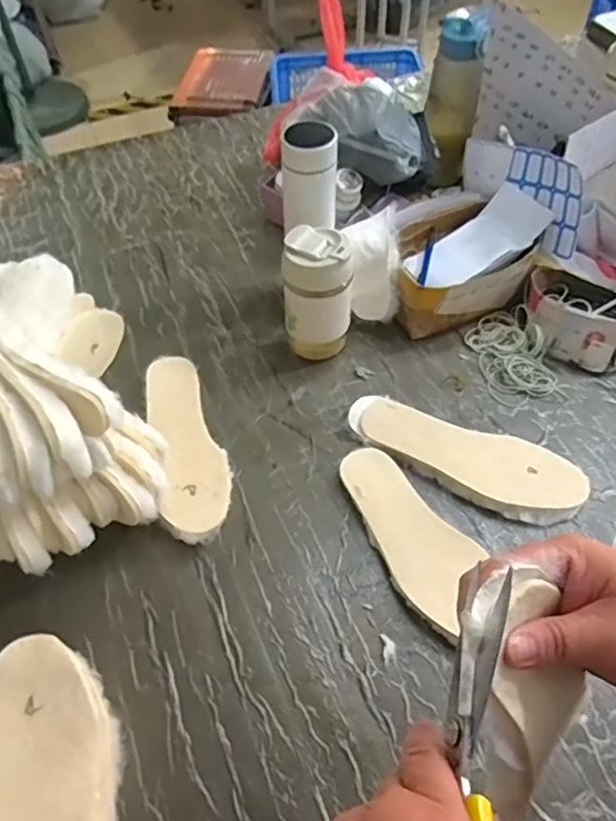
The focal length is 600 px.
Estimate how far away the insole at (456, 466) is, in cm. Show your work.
Edge pixels: (347, 415), (583, 505)
Real span ~ 29.0 cm
Span in the image = sqrt((583 - 347)**2 + (505 - 415)**2) = 253 px
Depth = focal length * real span / span in the image = 600 * 29.0 / 253 = 68.8 cm
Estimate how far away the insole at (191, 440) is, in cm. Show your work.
Edge pixels: (177, 356), (200, 544)
Real span ~ 22.2 cm
Span in the image = sqrt((200 - 177)**2 + (544 - 356)**2) = 189 px
Depth = focal length * real span / span in the image = 600 * 22.2 / 189 = 70.5 cm
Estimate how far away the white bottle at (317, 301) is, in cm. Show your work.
Edge pixels: (314, 228), (314, 361)
Real span ~ 16.8 cm
Span in the image = 361 - 228 = 133 px
Depth = focal length * real span / span in the image = 600 * 16.8 / 133 = 75.8 cm
